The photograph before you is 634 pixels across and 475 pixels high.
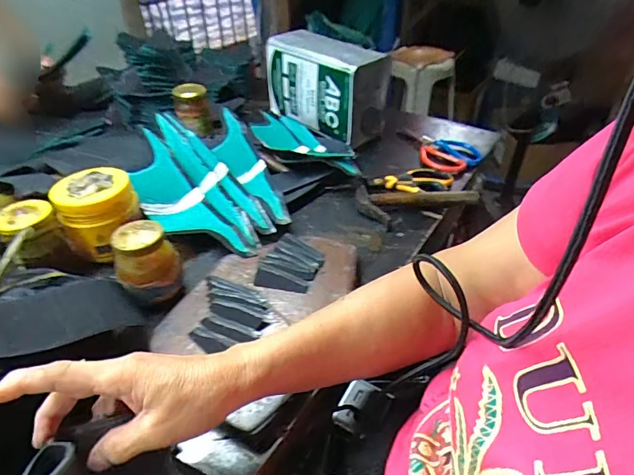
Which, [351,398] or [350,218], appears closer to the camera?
[351,398]

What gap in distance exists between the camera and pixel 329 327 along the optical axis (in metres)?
0.343

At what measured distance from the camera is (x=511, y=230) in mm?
318

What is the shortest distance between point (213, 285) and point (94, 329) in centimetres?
13.6

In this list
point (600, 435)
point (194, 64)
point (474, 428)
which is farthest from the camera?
point (194, 64)

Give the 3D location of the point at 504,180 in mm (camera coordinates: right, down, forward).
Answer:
(725, -220, 1645)

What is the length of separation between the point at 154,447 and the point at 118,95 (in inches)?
31.20

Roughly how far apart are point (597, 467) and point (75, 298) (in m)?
0.440

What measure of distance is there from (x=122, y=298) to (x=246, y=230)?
0.609 feet

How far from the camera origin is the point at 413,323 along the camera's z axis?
36.3 cm

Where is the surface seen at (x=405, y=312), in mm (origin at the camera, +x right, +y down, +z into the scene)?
(75, 63, 360)

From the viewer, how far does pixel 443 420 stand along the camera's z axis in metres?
0.304

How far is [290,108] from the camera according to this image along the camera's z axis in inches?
33.37

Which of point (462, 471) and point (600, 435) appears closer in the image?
point (600, 435)

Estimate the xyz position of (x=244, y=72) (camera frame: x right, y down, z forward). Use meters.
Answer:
(-0.166, -0.378, 0.974)

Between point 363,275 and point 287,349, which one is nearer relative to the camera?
point 287,349

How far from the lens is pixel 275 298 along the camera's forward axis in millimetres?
488

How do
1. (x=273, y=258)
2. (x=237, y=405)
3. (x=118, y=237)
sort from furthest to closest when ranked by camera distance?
(x=273, y=258) → (x=118, y=237) → (x=237, y=405)

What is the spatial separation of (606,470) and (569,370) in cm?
4.4

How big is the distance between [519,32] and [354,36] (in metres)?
0.699

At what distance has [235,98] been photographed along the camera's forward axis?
902mm

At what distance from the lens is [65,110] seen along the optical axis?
0.956m

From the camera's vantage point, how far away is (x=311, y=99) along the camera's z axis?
2.566 feet
